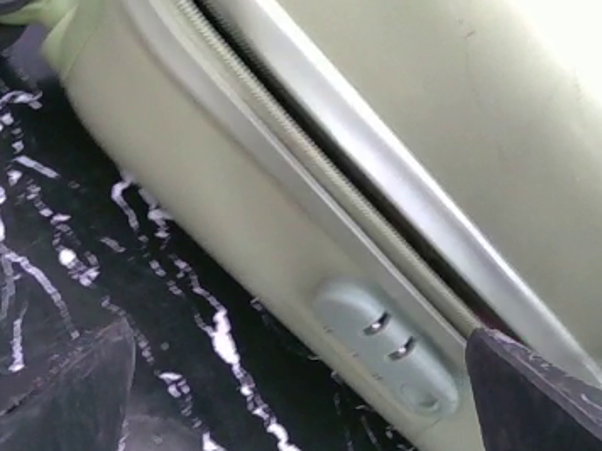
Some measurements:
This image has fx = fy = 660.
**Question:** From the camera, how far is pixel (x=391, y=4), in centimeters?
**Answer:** approximately 22.1 centimeters

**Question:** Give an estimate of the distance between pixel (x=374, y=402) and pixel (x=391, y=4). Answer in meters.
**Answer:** approximately 0.202 meters

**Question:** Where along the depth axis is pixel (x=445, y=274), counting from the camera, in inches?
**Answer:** approximately 10.4 inches

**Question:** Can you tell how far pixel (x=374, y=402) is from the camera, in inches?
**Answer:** approximately 13.3 inches

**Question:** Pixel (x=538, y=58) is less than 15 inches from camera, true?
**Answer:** yes

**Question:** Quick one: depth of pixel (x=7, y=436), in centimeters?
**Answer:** approximately 8.6 centimeters

